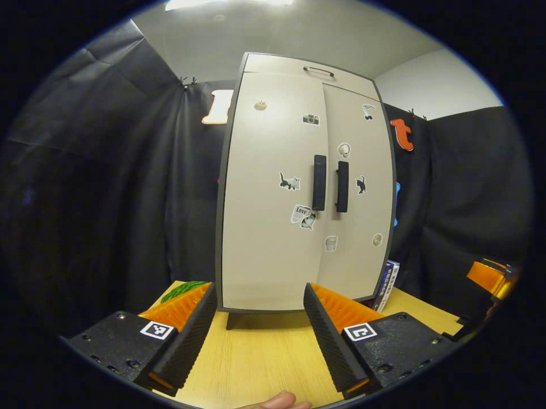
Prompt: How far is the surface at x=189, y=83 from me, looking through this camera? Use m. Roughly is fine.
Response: about 0.80 m

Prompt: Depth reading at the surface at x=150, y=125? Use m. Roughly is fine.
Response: about 0.55 m

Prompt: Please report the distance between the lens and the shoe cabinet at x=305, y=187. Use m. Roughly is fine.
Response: about 0.36 m

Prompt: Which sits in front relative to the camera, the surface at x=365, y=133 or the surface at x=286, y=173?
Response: the surface at x=286, y=173

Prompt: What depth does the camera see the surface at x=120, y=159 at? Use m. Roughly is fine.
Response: about 0.41 m

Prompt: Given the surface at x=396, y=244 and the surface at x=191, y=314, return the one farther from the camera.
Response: the surface at x=396, y=244

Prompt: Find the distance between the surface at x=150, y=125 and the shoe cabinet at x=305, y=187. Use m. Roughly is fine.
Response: about 0.67 m

